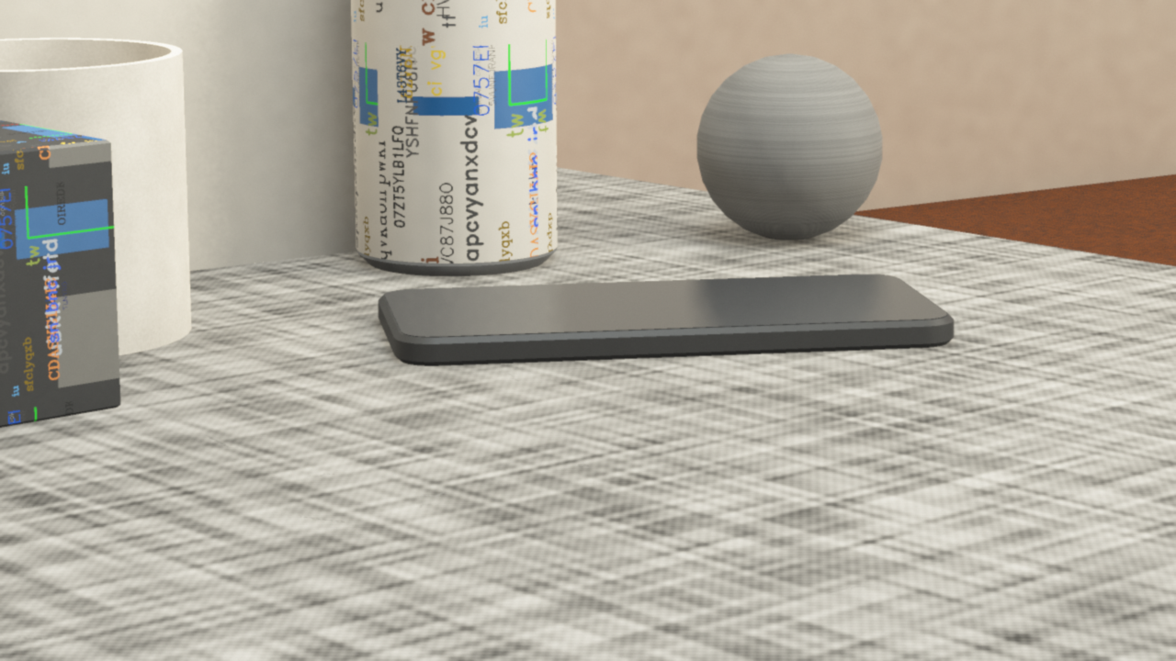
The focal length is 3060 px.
**Question:** For the log: distance between the spot at <306, 174> and the ball near <789, 147>?
**Answer:** They're about 0.160 m apart.

**Question:** The spot at <630, 594> and the phone near <659, 319>: distance?
**Answer:** My estimate is 0.248 m.

**Question:** How much farther than the phone near <659, 319> is the ball near <789, 147> from the camera?
**Answer:** The ball near <789, 147> sits 0.144 m further back.

**Question:** Checking: how far is the spot at <306, 174> from my camera right now?
**Answer:** About 1.011 m from the camera.

**Question:** Compute the depth of the spot at <576, 323> in camera coordinates.
**Answer:** The spot at <576, 323> sits about 0.859 m away.

**Question:** Need depth of the spot at <630, 594> from the camera.
**Answer:** Close to 0.622 m.

**Question:** distance camera the spot at <907, 288>
**Answer:** Roughly 0.908 m.

**Question:** Distance of the spot at <637, 241> from the lens?
**Answer:** 1.042 m.

